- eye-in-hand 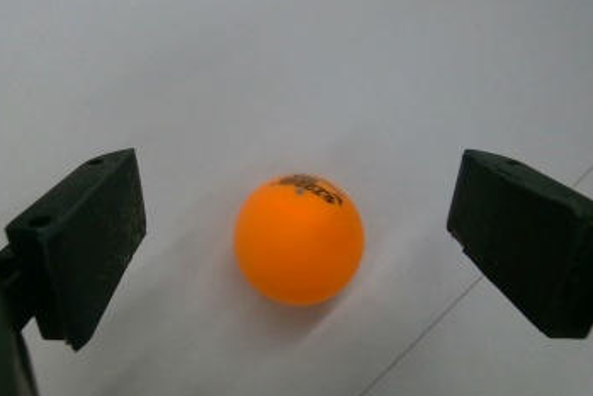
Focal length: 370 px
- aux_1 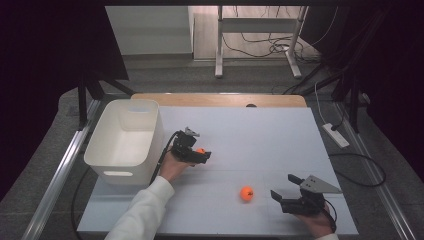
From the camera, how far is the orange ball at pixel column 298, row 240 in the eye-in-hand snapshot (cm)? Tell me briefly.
The depth is 10 cm.
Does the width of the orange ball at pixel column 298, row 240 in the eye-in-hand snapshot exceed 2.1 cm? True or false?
True
